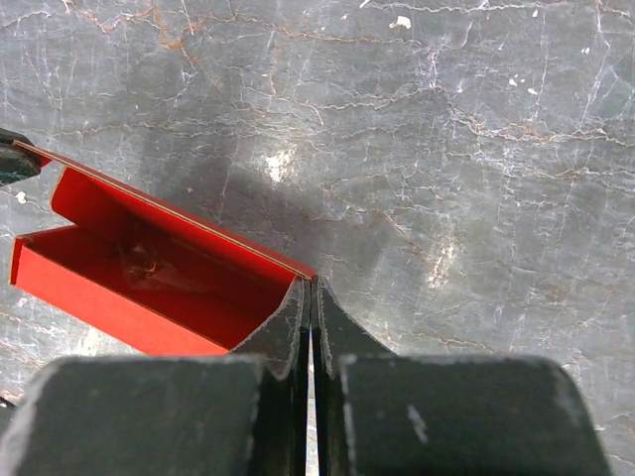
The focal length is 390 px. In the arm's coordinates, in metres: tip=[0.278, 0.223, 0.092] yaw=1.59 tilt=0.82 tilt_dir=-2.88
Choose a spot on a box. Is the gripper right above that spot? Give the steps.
Box: at (160, 278)
Going straight down, the gripper lands at: (343, 257)
Gap right in the picture ~ -0.093 m
Gap up in the picture ~ -0.008 m
Picture right, in the arm's axes = (cos(yaw), sin(yaw)) = (cos(1.59), sin(1.59)) = (-0.019, 1.000)
Picture up, in the arm's axes = (-sin(yaw), cos(yaw)) = (-1.000, -0.019)
Move = gap right * picture right + gap up * picture up = -0.093 * (-0.019, 1.000) + (-0.008) * (-1.000, -0.019) = (0.010, -0.093) m
Target = tip + move = (0.278, 0.223) + (0.010, -0.093) = (0.288, 0.130) m
Distance to move = sqrt(0.010**2 + (-0.093)**2) = 0.094 m
Lined up (within 0.02 m)? 0.094 >= 0.02, so no
